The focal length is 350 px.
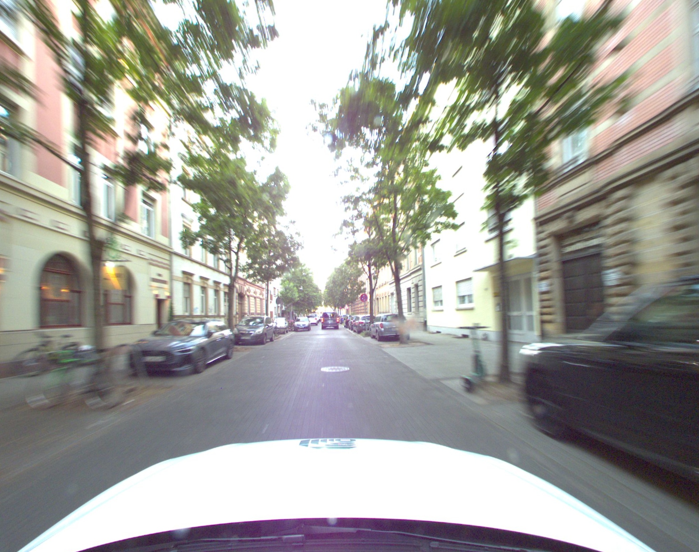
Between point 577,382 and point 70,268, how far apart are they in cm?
1350

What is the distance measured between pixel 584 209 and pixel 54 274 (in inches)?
598

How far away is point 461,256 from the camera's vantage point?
18.2m

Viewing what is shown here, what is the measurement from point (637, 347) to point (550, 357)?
1.10m

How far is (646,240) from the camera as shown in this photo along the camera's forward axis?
7940mm

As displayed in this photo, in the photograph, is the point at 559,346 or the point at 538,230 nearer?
the point at 559,346

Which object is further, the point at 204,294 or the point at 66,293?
the point at 204,294

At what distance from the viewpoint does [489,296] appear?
15.1 metres

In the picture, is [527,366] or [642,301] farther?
[527,366]

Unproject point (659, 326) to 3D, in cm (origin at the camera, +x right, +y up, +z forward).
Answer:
(244, -42, 294)

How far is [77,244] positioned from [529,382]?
42.7ft

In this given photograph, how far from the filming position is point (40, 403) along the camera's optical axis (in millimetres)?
5479

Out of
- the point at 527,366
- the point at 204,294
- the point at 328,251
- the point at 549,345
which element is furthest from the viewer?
the point at 328,251

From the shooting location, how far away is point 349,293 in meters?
51.9

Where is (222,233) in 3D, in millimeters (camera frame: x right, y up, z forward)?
(-5581, 1793, 14855)

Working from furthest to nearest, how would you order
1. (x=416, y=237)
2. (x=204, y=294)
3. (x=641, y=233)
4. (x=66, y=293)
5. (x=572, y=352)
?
1. (x=204, y=294)
2. (x=416, y=237)
3. (x=66, y=293)
4. (x=641, y=233)
5. (x=572, y=352)

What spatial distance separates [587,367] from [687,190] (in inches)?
231

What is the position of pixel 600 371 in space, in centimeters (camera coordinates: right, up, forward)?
(229, -88, 332)

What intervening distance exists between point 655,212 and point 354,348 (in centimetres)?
971

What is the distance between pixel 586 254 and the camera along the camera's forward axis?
10.1 metres

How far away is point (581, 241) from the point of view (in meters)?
11.6

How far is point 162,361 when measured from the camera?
822 centimetres

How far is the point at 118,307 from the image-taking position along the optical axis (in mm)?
15284
